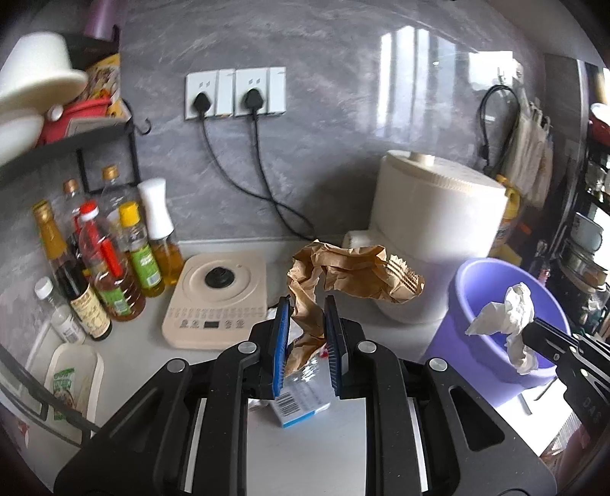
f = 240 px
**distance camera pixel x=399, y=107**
Estimated at 37.4 cm.

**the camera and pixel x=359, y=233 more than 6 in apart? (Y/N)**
Y

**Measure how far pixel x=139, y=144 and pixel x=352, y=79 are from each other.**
They're about 41.5 cm apart.

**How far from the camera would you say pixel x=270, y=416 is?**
22.8 cm from the camera.

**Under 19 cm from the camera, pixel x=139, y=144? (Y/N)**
N

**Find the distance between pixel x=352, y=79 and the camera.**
Depth: 33.9 cm.

